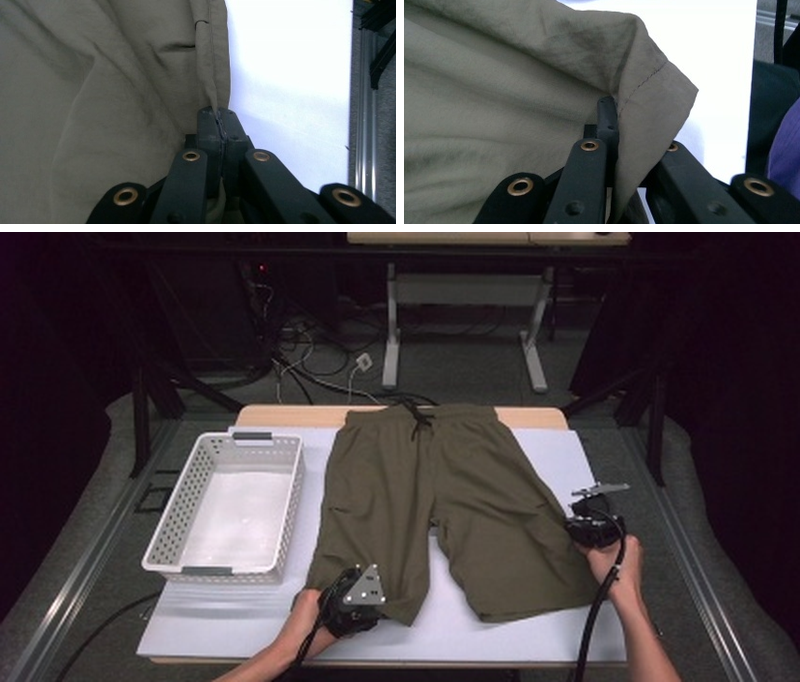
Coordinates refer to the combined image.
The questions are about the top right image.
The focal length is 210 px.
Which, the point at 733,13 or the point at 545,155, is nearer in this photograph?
the point at 545,155

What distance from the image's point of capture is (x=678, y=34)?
160 mm

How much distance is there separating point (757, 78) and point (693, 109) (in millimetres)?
134

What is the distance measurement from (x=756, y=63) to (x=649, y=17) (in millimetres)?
140

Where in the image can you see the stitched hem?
(648,92)

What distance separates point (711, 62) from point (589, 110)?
0.096 m

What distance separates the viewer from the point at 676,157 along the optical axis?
2.78 inches

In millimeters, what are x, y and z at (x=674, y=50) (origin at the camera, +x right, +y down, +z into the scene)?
(53, -45, 154)

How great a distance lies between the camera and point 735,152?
4.80 inches

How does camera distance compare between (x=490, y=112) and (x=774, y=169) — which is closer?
(x=490, y=112)

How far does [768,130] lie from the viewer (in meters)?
0.201

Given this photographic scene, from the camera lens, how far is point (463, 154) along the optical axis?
110 mm

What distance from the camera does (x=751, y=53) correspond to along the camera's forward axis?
149mm

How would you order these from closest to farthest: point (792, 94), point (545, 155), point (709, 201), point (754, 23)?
1. point (709, 201)
2. point (545, 155)
3. point (754, 23)
4. point (792, 94)

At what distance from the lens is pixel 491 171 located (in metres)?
0.108

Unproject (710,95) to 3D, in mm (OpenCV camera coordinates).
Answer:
(72, -11, 138)

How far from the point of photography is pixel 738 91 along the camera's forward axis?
0.454ft

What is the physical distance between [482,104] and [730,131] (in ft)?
0.501
